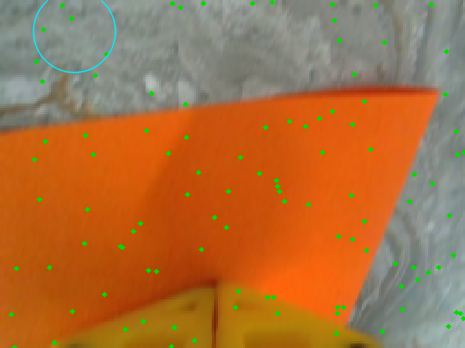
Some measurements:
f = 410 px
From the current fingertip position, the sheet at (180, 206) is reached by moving 0.6 cm left, 3.1 cm up and 0.7 cm back.
